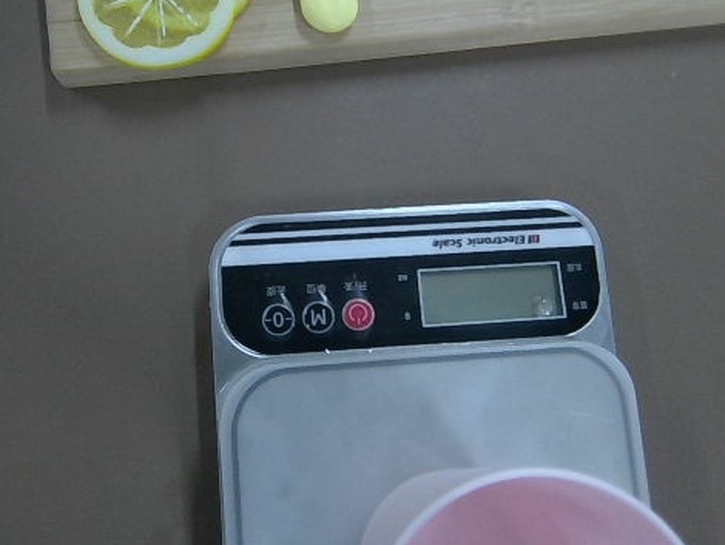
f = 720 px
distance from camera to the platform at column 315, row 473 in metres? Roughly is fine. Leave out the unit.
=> 0.24
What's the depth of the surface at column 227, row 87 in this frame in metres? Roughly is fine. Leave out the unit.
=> 0.29
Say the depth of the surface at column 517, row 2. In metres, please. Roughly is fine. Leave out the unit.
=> 0.29
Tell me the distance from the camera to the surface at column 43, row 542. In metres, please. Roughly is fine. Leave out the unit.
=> 0.26
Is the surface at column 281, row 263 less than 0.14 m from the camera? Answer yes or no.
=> no
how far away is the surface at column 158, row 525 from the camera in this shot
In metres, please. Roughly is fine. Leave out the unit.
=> 0.26
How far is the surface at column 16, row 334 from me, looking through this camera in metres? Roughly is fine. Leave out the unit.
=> 0.26
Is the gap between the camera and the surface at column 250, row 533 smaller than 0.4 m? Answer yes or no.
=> yes
